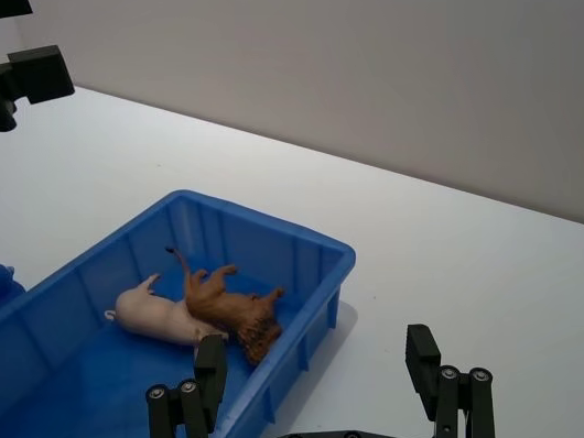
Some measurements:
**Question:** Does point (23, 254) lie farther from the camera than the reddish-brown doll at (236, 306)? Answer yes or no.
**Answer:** Yes.

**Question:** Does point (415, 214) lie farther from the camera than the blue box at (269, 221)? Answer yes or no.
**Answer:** Yes.

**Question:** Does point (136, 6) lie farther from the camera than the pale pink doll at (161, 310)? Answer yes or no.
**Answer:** Yes.

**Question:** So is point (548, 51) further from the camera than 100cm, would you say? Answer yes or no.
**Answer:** No.

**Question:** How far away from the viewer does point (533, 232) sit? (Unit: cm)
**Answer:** 45.5cm.

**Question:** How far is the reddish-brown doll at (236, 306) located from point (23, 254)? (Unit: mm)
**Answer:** 260mm.

